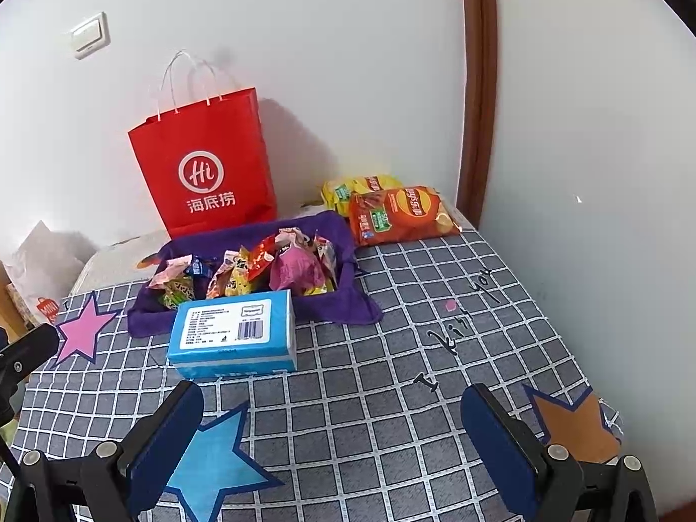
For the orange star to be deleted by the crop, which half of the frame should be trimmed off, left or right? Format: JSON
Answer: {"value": "right"}
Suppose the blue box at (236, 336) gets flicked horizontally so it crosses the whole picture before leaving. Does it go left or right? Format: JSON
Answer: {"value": "right"}
